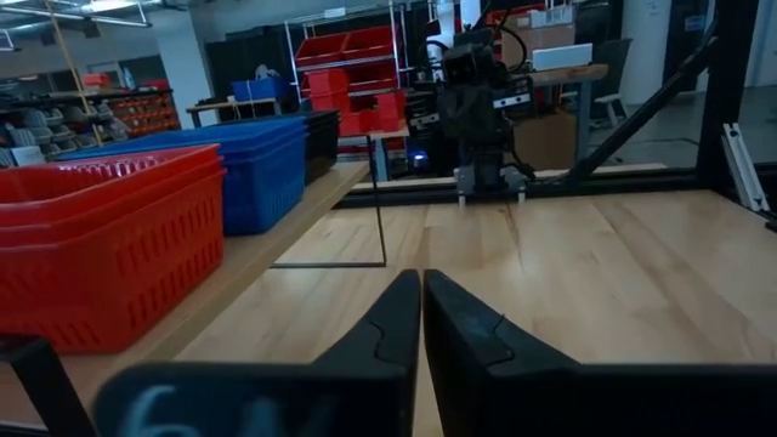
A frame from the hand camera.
Does the red basket located at (92, 285) appear on the right-hand side relative to the gripper?
Options: Yes | No
No
Give me the in-plane correction for aiming the gripper at the blue basket located at (262, 145).
Options: right by 102 mm, then up by 12 mm | left by 102 mm, then up by 12 mm
left by 102 mm, then up by 12 mm
Along the direction of approach, how far does the blue basket located at (262, 145) lie ahead of the tips?
Options: 661 mm | 97 mm | 184 mm | 349 mm
184 mm
How far in front of the tool tip does the red basket located at (92, 285) sit along the tool axis, ignoring sideways offset?
Options: 42 mm | 80 mm
42 mm
